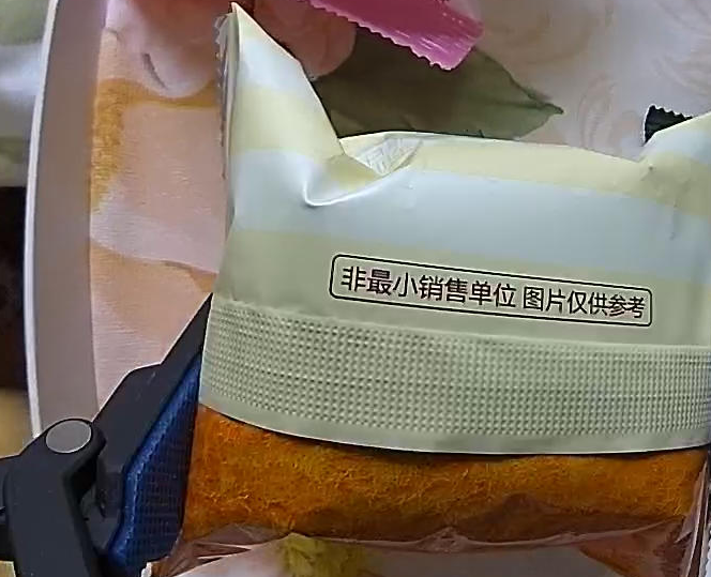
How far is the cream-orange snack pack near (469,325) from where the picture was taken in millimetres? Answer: 84mm
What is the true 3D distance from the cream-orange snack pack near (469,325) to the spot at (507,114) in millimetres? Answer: 102mm
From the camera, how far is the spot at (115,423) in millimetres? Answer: 86mm
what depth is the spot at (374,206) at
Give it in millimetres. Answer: 85mm
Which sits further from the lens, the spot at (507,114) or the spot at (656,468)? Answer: the spot at (507,114)
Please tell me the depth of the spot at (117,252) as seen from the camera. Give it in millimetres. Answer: 162mm
